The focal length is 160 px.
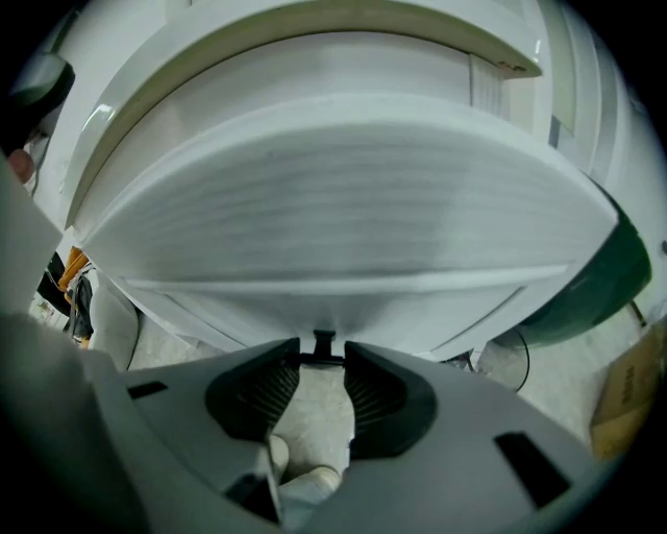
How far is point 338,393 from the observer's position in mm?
480

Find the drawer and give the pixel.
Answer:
[334, 210]

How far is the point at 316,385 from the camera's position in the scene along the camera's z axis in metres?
0.497

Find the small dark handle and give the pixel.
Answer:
[321, 343]

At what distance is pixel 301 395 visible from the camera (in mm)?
492
